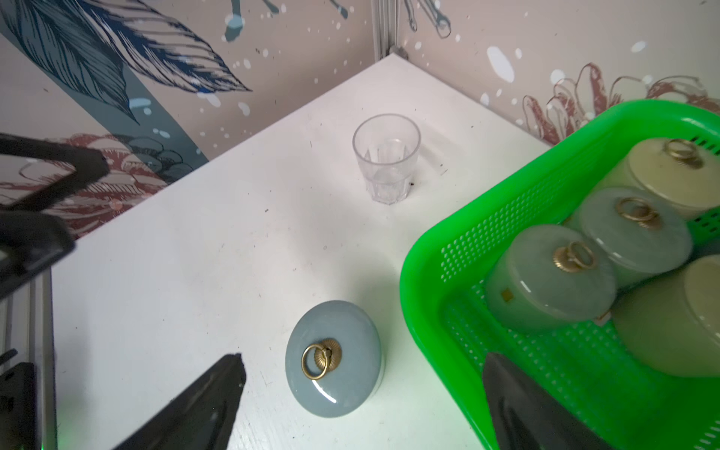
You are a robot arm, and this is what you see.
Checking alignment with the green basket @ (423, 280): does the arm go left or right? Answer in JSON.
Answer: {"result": "right"}
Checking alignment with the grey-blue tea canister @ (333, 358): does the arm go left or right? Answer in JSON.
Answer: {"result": "left"}
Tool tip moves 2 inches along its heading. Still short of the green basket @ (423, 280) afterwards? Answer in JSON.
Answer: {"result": true}
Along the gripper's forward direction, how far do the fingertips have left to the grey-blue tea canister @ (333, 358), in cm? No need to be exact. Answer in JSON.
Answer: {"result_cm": 7}
